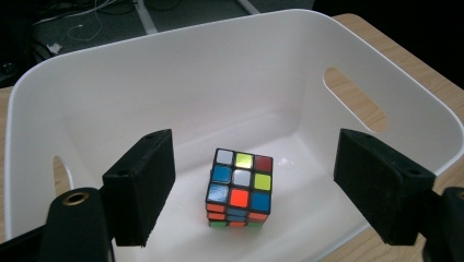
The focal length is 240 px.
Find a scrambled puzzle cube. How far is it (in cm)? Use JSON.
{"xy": [239, 192], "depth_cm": 20.6}
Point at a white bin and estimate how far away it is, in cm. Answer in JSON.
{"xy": [219, 80], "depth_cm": 24.8}
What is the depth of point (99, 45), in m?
1.40
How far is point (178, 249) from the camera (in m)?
0.23
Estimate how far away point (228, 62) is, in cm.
23.7
